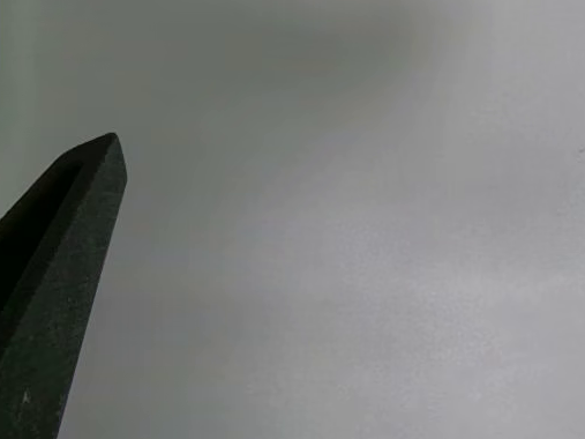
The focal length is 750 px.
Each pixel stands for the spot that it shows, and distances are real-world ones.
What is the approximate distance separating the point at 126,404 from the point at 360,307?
0.086m

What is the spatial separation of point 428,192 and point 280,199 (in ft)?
0.159

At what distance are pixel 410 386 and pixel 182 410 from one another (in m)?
0.078

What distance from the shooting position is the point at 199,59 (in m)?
0.238

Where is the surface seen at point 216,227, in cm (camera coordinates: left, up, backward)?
(2.4, -0.2, -24.8)

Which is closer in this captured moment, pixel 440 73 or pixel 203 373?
pixel 440 73

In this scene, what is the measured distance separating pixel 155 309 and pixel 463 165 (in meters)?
0.112

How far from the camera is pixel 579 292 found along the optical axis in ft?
0.814

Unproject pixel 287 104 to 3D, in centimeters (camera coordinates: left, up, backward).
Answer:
(0.1, 3.7, -24.0)

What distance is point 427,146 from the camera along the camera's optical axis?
24.1 centimetres

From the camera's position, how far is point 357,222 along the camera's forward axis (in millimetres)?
246

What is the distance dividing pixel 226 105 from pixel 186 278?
0.059 metres

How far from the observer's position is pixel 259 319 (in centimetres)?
25.4

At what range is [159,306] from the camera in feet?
0.833

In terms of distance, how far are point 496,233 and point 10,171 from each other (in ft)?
0.523

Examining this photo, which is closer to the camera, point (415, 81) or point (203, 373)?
point (415, 81)

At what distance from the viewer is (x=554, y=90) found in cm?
23.6

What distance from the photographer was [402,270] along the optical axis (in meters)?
0.249

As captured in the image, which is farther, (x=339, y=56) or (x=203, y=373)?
(x=203, y=373)

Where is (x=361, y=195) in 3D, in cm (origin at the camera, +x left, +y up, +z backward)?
(-2.3, 0.8, -24.5)

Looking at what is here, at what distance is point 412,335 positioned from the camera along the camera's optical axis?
0.829 feet
